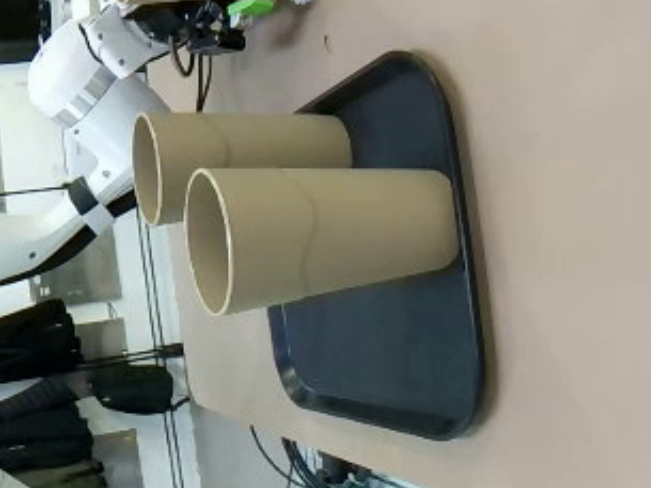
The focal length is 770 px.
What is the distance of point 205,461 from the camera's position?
13.555ft

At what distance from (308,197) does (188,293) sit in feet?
2.216

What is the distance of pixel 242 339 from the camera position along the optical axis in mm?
899

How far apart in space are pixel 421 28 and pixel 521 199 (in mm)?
144

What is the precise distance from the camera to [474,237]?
1.575ft

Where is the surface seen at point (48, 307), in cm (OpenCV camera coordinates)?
(-144.7, 31.6, 387.7)

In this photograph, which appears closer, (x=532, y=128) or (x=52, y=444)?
(x=532, y=128)

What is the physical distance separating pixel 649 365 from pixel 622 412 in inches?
1.31

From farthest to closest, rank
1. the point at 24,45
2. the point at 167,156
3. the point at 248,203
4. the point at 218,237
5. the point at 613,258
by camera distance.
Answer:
1. the point at 24,45
2. the point at 167,156
3. the point at 218,237
4. the point at 248,203
5. the point at 613,258

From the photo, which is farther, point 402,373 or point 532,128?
point 402,373

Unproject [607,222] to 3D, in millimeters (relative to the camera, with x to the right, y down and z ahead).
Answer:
(142, -14, 377)

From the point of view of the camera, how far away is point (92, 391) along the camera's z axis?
3.865 meters

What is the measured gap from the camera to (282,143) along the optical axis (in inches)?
22.82

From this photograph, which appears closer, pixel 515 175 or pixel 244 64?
pixel 515 175

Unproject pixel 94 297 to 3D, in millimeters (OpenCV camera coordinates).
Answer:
(-1266, 280, 4144)

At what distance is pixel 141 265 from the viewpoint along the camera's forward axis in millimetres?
4262

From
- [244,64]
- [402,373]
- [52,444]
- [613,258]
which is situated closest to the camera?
[613,258]

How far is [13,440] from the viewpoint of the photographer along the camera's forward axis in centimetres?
361.2

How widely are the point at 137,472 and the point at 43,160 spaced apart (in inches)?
71.70

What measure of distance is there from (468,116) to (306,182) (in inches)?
4.42

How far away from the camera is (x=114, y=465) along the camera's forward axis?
4.046 meters

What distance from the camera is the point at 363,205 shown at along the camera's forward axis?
1.489 feet

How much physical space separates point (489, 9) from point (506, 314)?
0.181 m
